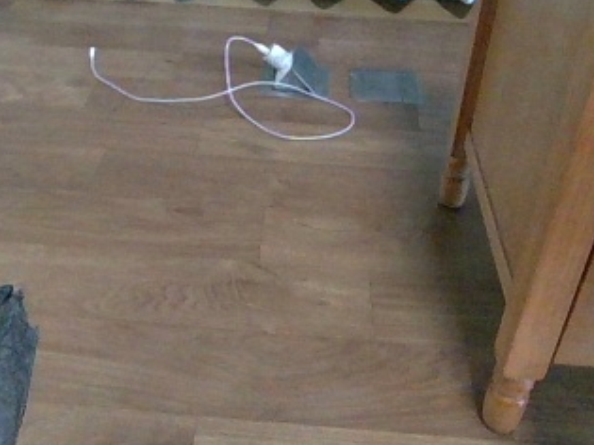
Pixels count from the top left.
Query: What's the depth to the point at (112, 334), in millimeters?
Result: Approximately 823 millimeters.
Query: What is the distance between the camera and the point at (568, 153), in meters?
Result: Approximately 0.537 meters.
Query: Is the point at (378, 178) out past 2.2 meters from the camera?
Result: No.
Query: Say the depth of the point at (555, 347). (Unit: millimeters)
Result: Approximately 656 millimeters.
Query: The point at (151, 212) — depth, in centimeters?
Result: Approximately 99.0 centimeters.
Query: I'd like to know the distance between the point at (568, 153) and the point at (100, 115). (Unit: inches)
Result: Approximately 32.2 inches.
